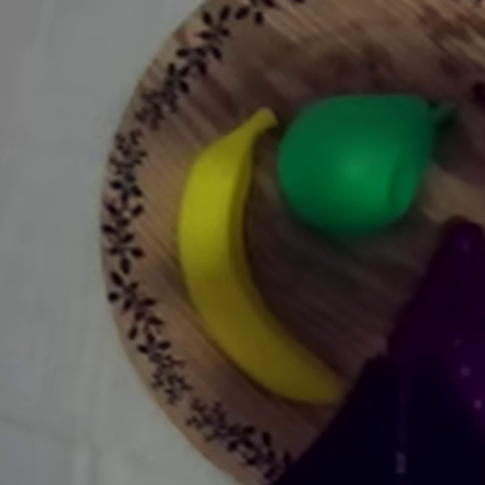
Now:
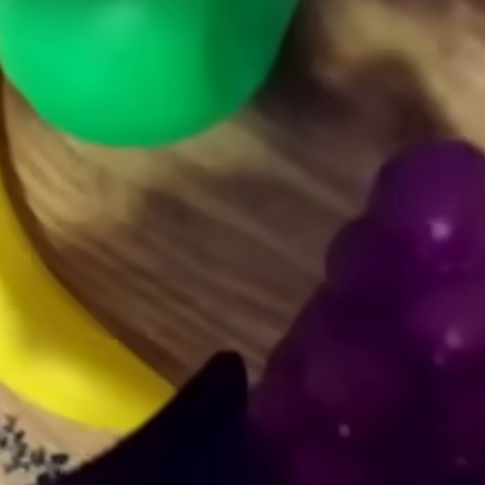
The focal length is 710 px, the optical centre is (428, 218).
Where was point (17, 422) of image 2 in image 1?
[222, 406]
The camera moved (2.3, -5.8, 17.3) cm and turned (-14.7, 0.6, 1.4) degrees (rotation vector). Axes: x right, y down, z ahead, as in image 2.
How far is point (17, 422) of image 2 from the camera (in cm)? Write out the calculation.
Same point in image 1: (222, 406)
Lens distortion: too large to triangulate
Depth ≈ 20.8 cm
